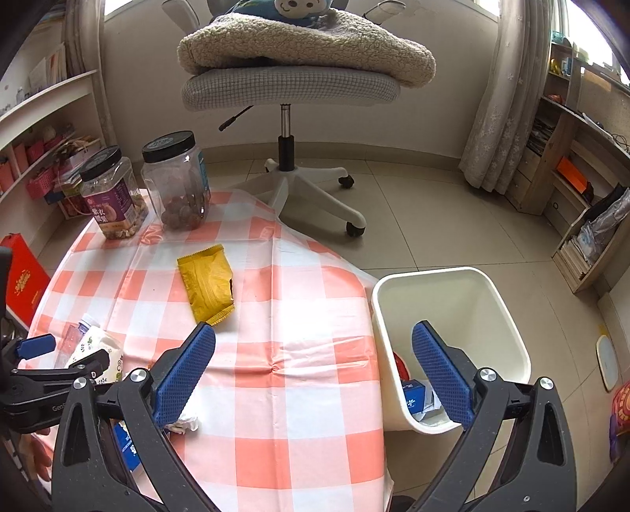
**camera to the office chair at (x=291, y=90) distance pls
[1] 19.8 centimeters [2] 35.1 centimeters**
2

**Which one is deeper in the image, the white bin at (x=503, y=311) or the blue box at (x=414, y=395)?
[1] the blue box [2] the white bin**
1

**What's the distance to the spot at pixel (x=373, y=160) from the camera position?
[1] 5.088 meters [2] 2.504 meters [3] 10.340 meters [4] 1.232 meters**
4

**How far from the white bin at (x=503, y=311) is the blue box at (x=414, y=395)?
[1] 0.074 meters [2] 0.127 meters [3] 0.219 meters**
3

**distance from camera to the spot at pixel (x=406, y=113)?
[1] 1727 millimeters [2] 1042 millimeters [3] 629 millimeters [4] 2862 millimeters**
2

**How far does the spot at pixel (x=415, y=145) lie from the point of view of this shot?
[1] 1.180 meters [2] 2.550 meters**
1

